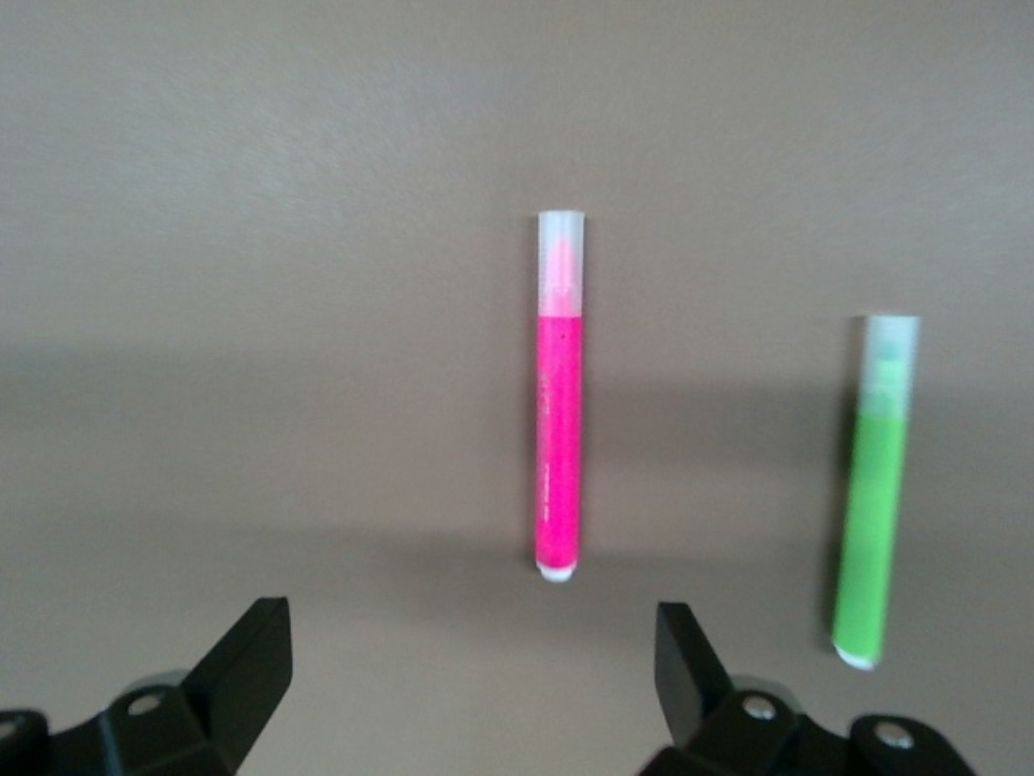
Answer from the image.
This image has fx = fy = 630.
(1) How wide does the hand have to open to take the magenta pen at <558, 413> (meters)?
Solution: 0.016 meters
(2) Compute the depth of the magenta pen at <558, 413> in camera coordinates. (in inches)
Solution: 8.6 inches
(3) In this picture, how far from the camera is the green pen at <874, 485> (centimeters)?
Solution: 22.3 centimeters
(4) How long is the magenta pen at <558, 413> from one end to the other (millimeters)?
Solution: 132 millimeters
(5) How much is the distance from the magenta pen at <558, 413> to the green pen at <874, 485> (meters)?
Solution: 0.117 meters
